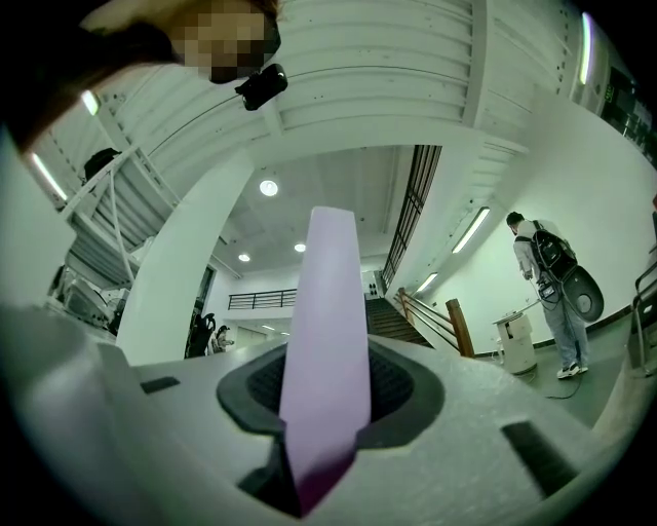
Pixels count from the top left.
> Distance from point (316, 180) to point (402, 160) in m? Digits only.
3.15
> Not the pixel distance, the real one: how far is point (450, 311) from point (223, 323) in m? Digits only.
8.25
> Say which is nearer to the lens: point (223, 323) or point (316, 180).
point (316, 180)
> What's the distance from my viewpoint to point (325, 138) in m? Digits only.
1.17
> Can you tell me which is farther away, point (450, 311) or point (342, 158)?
point (342, 158)
